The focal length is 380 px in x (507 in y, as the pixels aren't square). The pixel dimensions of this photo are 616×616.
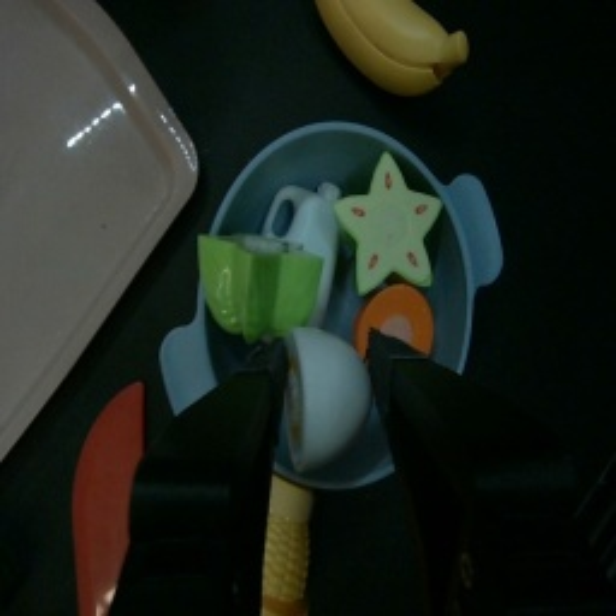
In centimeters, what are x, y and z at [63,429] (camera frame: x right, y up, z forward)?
(-12.9, -4.9, 19.7)

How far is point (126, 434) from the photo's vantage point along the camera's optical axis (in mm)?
197

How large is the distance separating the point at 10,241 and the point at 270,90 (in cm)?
14.8

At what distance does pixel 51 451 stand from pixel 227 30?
0.193m

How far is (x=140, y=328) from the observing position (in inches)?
7.89

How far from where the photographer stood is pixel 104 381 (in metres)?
0.199

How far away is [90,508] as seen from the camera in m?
0.195

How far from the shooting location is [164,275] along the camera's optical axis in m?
0.202

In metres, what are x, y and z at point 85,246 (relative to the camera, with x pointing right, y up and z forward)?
(-0.117, 0.023, 0.195)

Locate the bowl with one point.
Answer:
(470, 229)

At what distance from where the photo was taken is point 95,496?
19.5 cm

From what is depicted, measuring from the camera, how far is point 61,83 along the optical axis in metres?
0.197

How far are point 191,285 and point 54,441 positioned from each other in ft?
0.308

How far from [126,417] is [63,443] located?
0.034 metres

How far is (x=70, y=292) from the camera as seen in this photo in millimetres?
194
